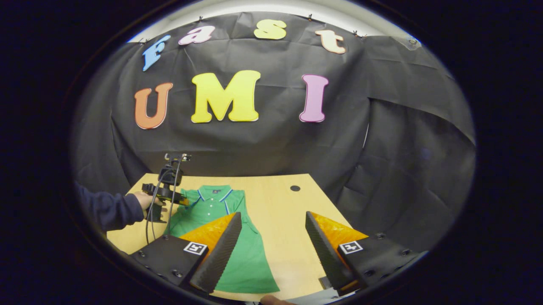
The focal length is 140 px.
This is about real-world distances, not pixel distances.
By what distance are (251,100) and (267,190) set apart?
518mm

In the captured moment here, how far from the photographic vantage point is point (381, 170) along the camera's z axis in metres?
0.66

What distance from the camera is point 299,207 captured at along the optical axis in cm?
54.5

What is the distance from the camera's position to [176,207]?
1.441ft

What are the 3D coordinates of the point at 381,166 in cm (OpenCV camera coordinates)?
(70.4, 7.7, 66.2)

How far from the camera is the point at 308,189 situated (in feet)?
2.23

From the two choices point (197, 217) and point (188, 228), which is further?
point (197, 217)

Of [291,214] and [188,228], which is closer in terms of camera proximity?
[188,228]

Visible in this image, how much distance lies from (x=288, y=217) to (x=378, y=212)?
0.73m

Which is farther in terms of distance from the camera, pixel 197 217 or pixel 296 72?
pixel 296 72

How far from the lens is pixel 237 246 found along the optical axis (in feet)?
1.07

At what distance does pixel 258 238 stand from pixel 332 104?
819mm

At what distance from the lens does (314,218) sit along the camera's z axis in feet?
0.40

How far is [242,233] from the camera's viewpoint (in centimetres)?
38.6

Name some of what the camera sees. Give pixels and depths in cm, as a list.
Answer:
- shirt (238, 250): 31.1 cm
- wooden table (292, 220): 46.8 cm

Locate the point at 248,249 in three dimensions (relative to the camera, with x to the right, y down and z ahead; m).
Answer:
(-0.071, 0.326, 0.319)

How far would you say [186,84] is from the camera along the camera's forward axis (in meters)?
0.52

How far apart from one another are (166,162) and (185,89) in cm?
48.0
